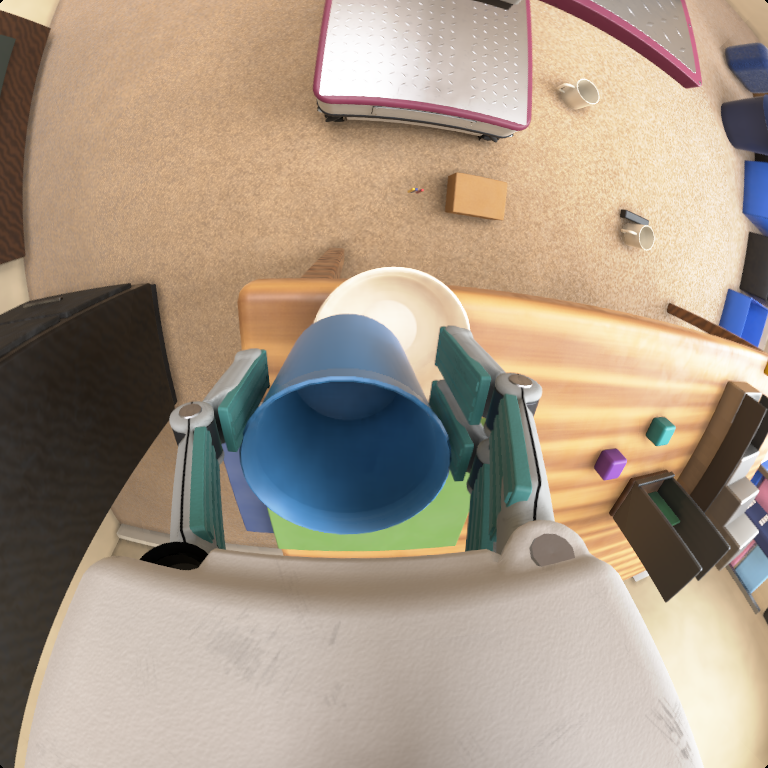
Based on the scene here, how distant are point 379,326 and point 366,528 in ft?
0.33

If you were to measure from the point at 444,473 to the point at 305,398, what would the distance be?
105 mm

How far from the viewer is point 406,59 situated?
19.07 inches

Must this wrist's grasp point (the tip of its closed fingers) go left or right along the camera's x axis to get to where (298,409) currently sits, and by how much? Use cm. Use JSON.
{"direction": "left", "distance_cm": 3.6}

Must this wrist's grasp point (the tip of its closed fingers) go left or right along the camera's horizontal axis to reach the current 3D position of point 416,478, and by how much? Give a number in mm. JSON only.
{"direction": "right", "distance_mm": 28}

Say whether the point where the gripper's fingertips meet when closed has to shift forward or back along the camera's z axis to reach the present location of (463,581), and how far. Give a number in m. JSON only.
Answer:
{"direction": "back", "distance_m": 0.093}

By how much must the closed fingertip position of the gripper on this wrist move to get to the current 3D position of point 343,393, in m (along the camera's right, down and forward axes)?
(-0.011, 0.005, 0.065)

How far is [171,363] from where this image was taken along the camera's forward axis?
103.5 cm

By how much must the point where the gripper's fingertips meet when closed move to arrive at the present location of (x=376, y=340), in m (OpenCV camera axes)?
(0.010, -0.020, 0.013)

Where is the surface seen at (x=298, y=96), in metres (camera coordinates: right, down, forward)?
(-0.252, -0.848, 0.674)

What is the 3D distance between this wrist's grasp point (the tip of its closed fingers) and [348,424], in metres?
0.07

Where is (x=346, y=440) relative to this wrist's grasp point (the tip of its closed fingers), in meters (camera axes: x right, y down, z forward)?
(-0.008, 0.032, 0.058)

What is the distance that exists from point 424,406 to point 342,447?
90 mm

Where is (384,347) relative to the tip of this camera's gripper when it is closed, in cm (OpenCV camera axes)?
(1.4, -1.6, 0.9)

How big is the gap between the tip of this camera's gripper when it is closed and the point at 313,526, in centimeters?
6.5

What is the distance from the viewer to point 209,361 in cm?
104.9

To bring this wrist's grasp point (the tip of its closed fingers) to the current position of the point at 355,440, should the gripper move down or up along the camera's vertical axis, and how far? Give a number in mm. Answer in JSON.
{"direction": "down", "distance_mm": 32}

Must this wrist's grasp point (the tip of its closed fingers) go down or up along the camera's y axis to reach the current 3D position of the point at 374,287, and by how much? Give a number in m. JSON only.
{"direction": "up", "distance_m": 0.075}

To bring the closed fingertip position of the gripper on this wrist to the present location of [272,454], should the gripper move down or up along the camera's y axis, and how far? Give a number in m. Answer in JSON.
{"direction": "down", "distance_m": 0.031}

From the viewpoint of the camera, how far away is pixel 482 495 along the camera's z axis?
87 millimetres
